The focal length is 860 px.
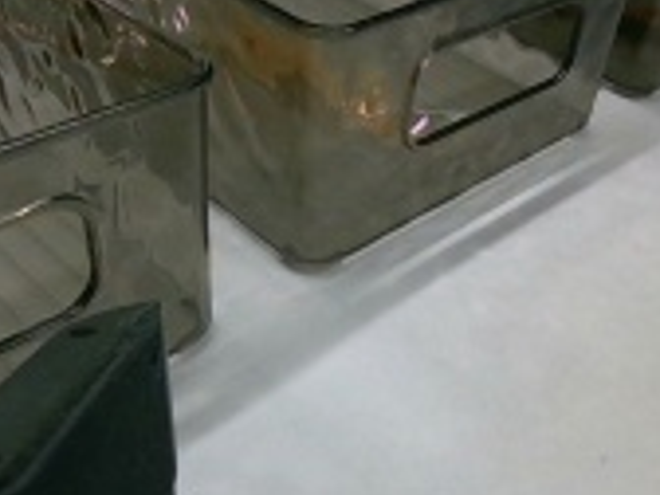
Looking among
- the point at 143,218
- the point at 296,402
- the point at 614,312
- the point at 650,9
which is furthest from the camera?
the point at 650,9

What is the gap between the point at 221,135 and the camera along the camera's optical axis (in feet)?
0.837

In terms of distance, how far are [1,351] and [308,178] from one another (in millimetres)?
91

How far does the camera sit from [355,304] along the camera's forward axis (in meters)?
0.245

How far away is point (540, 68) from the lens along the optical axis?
1.132 ft

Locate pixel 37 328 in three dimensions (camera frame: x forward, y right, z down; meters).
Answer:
(0.186, -0.061, 0.017)

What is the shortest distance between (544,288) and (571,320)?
0.048ft

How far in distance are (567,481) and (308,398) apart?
0.068 meters

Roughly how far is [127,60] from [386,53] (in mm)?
64

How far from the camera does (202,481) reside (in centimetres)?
19.6

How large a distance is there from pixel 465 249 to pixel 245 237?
0.069 meters

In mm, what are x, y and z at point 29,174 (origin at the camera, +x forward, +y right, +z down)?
(164, -55, -13)

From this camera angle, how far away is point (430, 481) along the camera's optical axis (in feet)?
0.651

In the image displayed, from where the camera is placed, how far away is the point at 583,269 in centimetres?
26.4

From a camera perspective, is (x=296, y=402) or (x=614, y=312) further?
(x=614, y=312)

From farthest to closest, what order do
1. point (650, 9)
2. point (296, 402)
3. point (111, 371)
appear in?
point (650, 9)
point (296, 402)
point (111, 371)

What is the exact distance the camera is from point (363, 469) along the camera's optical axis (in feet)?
0.657

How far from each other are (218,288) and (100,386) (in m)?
0.166

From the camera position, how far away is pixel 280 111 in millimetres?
227

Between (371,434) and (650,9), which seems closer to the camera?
(371,434)

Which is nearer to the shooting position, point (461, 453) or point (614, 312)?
point (461, 453)

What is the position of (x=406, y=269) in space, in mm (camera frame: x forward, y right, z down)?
(259, 24, 7)

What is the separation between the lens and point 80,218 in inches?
7.07
